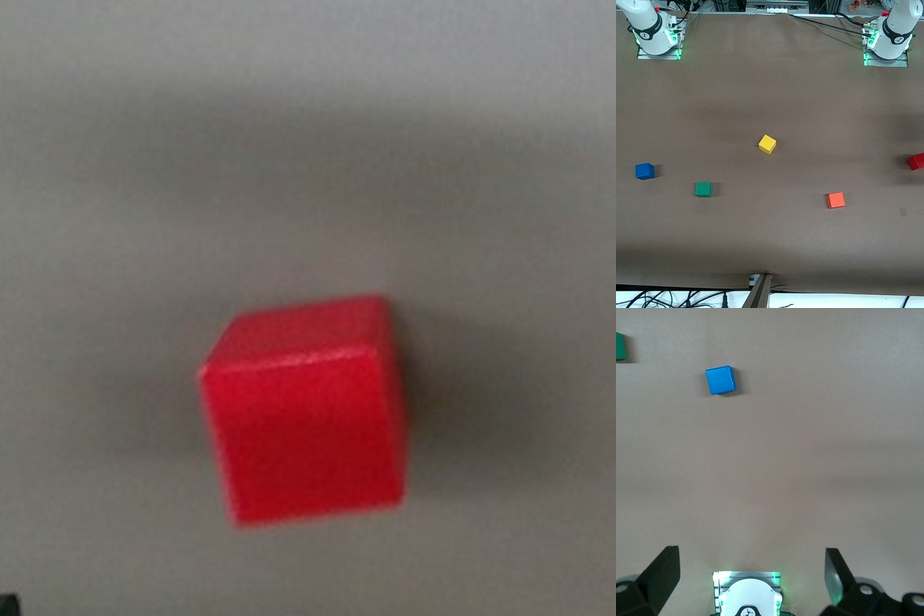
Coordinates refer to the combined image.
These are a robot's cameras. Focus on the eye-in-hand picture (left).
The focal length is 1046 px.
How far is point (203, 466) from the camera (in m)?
0.34
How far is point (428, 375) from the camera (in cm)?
33.2
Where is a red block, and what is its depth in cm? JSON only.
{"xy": [305, 412], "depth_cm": 28.5}
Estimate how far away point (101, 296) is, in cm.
32.8
